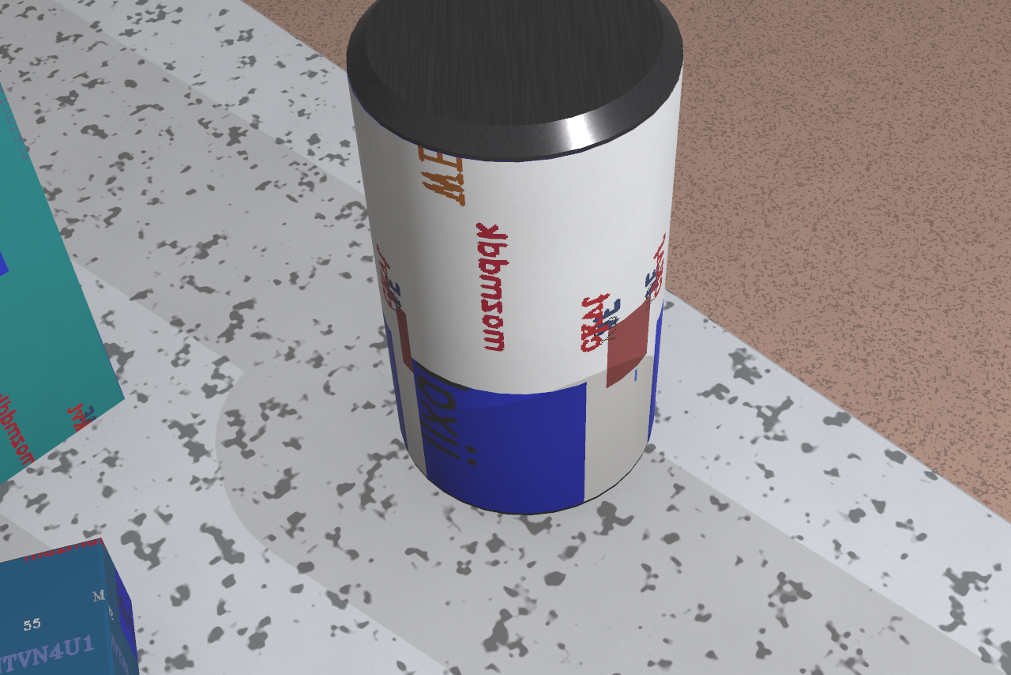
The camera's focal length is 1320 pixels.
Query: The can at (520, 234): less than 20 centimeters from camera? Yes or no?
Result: No.
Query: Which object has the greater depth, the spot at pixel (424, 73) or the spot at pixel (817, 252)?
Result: spot at pixel (817, 252)
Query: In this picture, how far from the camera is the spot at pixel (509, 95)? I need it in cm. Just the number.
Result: 24.3
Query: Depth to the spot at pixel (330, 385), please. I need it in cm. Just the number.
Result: 35.8
